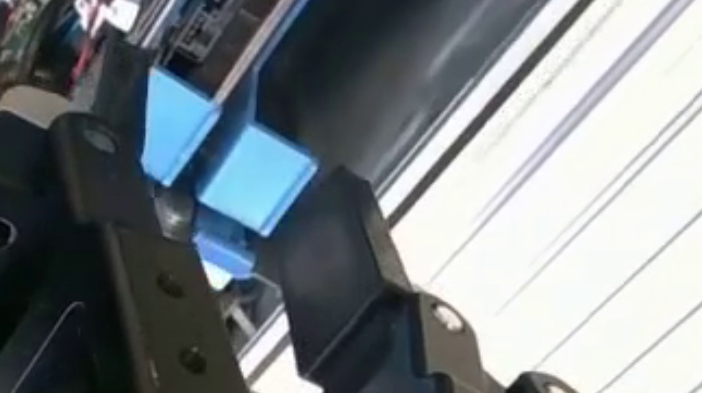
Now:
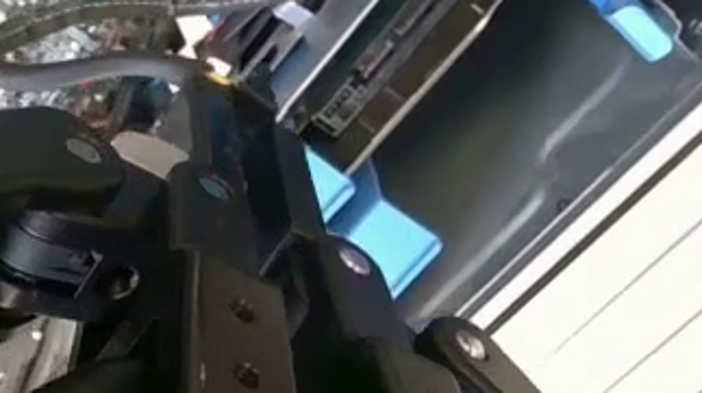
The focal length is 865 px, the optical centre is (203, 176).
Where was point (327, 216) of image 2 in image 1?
[193, 148]
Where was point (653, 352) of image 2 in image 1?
[626, 277]
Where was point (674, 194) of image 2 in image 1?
[633, 112]
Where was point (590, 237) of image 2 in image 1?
[453, 150]
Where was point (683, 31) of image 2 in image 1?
out of view
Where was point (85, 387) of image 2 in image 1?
on the gripper
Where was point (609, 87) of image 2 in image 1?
out of view
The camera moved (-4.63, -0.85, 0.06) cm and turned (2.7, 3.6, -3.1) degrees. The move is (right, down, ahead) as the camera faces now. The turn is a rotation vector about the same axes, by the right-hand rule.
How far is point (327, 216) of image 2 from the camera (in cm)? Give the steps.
Same point in image 1: (193, 148)
Lens distortion: small
With the camera's turn undone = (193, 148) rotated by (-2.7, -3.6, 3.1) degrees = (139, 187)
Disparity in x = 139 − 327 = -188 px
Pixels from centre = 139 − 203 = -64 px
Depth = (focal length × move right − pixels from centre × move ahead) / disparity = (865 × (-4.63) − (-64) × 0.06) / (-188) = (-4004.95 − (-3.84)) / (-188) = -4001.11 / (-188) = 21.3 cm
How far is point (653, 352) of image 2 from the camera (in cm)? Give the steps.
Same point in image 1: (626, 277)
Lens distortion: small
With the camera's turn undone = (626, 277) rotated by (-2.7, -3.6, 3.1) degrees = (556, 336)
Disparity in x = 556 − 653 = -97 px
Pixels from centre = 556 − 203 = 353 px
Depth = (focal length × move right − pixels from centre × move ahead) / disparity = (865 × (-4.63) − 353 × 0.06) / (-97) = (-4004.95 − 21.18) / (-97) = -4026.13 / (-97) = 41.5 cm
